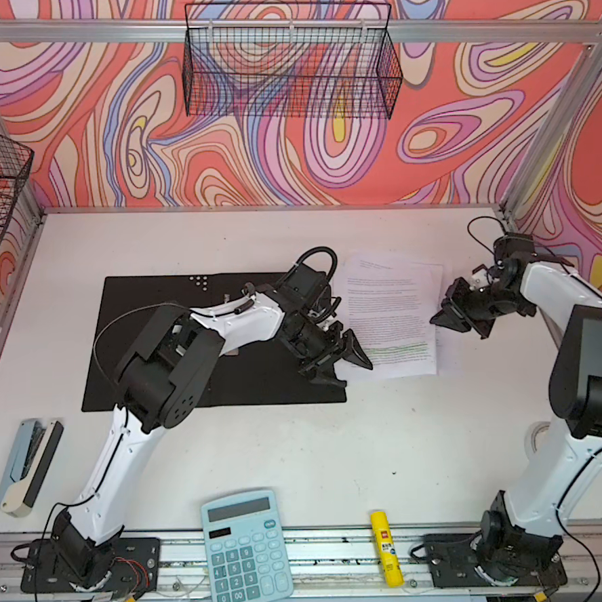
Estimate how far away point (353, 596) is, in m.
0.724
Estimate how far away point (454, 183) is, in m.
1.242
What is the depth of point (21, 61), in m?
0.977
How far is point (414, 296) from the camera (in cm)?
104.2
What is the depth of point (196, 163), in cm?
117.5
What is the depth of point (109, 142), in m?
1.133
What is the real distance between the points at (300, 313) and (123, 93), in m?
0.605
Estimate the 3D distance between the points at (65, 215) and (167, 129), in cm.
36.5
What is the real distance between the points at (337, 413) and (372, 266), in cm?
36.4
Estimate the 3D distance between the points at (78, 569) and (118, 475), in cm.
15.4
